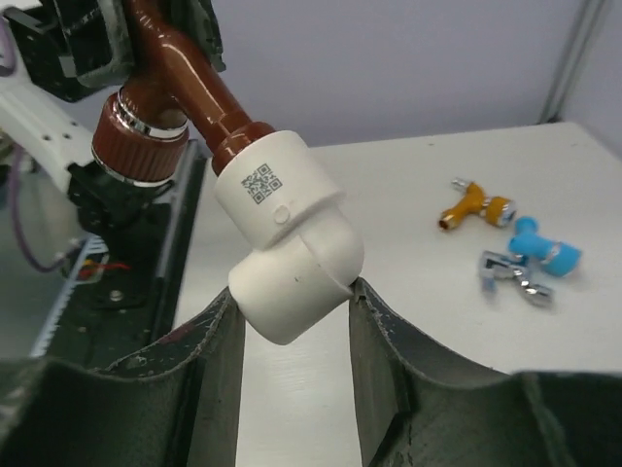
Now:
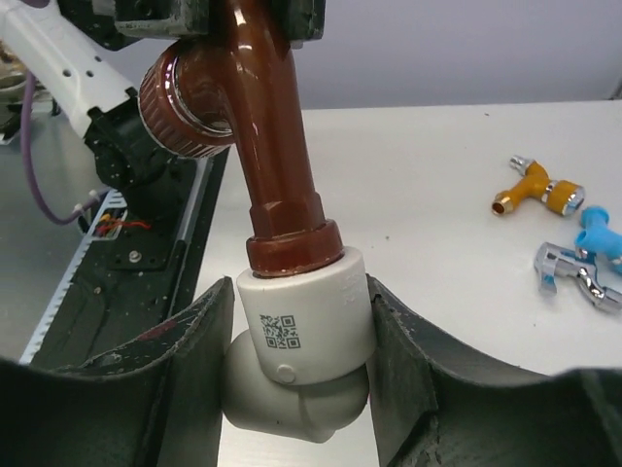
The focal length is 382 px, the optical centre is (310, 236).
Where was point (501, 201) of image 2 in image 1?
[445, 219]
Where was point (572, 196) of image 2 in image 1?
[505, 209]
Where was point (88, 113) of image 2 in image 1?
[68, 169]
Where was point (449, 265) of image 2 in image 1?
[403, 278]
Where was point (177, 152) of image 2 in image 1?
moved
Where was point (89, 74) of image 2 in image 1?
[67, 136]
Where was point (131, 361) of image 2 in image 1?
on the gripper
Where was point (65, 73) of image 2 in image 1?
[45, 138]
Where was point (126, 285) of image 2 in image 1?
[109, 323]
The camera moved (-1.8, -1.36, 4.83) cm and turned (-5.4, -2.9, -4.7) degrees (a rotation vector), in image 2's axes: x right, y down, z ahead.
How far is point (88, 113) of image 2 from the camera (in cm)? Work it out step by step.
In image 1: (68, 169)
Lens distortion: small
With the camera's turn undone = (68, 169) rotated by (5.4, 2.9, 4.7) degrees = (97, 115)
Parallax in x = 97 − 88 = 9 px, too small to triangulate
Depth by eye ≈ 36.6 cm
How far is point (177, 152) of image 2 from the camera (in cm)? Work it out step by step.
In image 1: it moved, so can't triangulate
Depth by eye ≈ 13.3 cm
